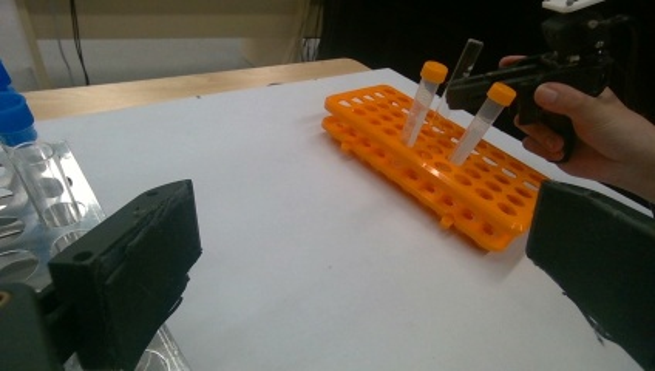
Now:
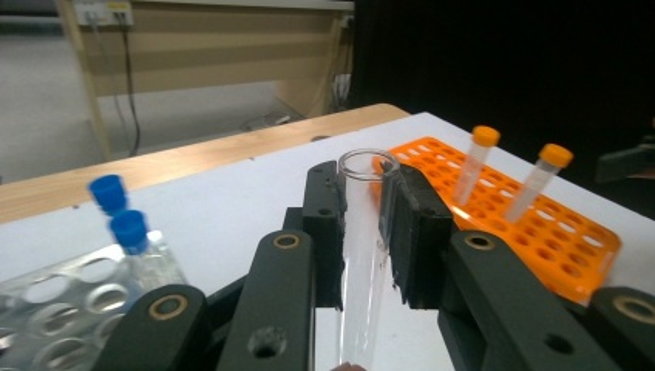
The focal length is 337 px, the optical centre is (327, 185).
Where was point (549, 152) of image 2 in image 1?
[495, 90]
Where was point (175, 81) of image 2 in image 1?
[129, 29]
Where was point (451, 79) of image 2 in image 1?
[420, 45]
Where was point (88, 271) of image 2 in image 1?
out of view
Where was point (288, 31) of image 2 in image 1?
out of view
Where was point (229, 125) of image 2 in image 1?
hidden
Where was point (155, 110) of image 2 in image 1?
[109, 63]
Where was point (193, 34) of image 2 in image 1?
out of view
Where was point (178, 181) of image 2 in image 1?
[111, 113]
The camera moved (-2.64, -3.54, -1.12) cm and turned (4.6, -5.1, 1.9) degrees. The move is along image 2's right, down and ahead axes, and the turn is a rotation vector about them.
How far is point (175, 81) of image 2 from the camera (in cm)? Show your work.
Same point in image 1: (129, 29)
Lens distortion: small
Without the rotation = (129, 29) rotated by (-4.6, 5.1, -1.9) degrees = (169, 73)
Parallax in y = 73 - 81 = -8 px, too small to triangulate
Depth by eye: about 148.1 cm
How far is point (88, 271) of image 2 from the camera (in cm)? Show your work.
Same point in image 1: out of view, so can't triangulate
Depth by eye: about 19.2 cm
